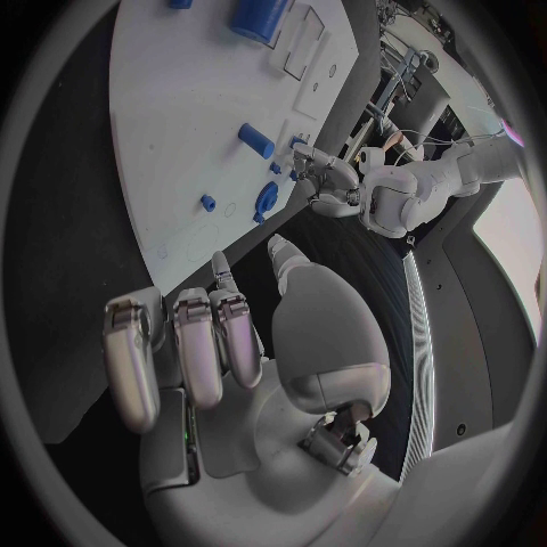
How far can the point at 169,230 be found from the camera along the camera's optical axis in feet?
0.449

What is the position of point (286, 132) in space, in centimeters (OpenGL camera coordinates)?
(2.6, 17.7, -20.0)

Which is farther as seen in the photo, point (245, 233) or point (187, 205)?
point (245, 233)

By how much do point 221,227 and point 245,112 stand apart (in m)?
0.153

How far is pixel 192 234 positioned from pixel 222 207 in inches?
2.16

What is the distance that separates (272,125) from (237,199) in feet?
0.344

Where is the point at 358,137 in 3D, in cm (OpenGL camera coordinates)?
(94.5, 116.8, -122.5)

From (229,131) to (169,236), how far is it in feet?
0.348

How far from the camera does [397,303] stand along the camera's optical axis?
120.7 centimetres

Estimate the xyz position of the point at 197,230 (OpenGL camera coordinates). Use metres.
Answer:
(-0.101, 0.048, -0.197)

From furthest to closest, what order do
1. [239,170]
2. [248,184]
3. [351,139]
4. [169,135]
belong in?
1. [351,139]
2. [248,184]
3. [239,170]
4. [169,135]

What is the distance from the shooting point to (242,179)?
0.641ft

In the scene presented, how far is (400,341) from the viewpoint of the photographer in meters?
0.967

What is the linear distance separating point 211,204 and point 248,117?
8.6 cm

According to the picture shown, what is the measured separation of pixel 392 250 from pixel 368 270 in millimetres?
1208

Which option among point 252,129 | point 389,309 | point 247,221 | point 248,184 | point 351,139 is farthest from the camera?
point 351,139

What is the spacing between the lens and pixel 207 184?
5.74 inches

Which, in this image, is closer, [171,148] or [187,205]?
[171,148]

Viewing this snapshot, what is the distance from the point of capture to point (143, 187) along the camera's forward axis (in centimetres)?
8.5

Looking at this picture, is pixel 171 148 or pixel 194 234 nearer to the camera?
pixel 171 148

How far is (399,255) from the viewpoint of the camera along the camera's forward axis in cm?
198.1

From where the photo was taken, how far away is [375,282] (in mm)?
1196

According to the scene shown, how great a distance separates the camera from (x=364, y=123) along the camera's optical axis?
115.5 centimetres
